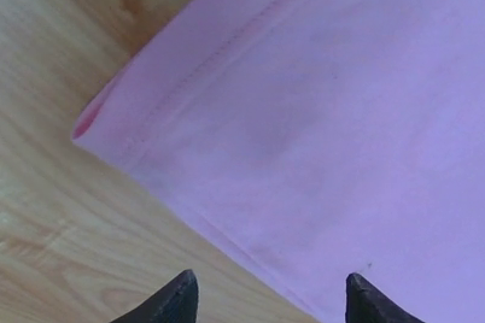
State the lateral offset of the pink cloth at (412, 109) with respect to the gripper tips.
2.1in right.
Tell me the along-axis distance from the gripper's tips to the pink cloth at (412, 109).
2.7in.
